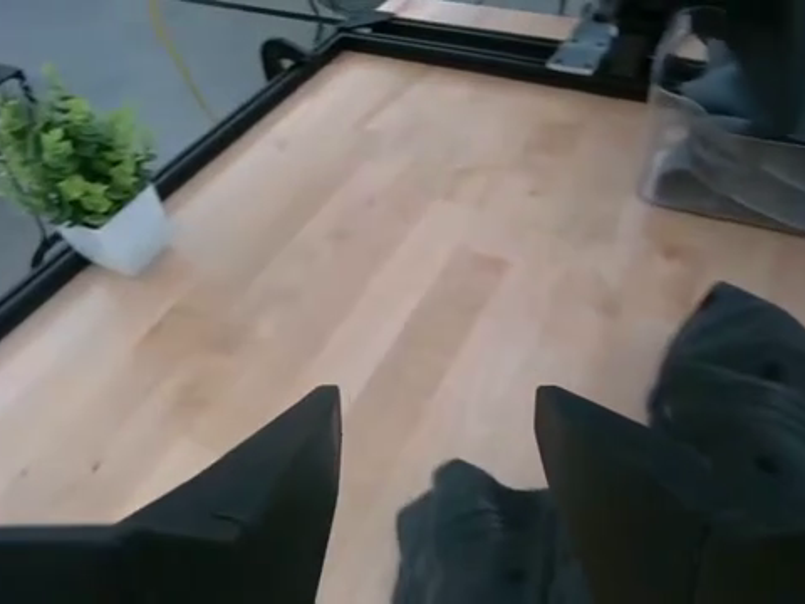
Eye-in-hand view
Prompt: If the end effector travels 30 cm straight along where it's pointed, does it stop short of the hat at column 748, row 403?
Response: No

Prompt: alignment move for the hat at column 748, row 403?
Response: 17.9 cm right, 8.6 cm down

